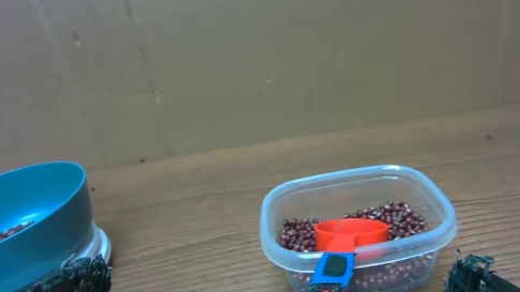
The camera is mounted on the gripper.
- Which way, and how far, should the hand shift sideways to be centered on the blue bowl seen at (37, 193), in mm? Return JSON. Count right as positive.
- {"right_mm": -294}
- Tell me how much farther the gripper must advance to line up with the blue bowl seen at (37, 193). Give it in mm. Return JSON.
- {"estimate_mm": 281}
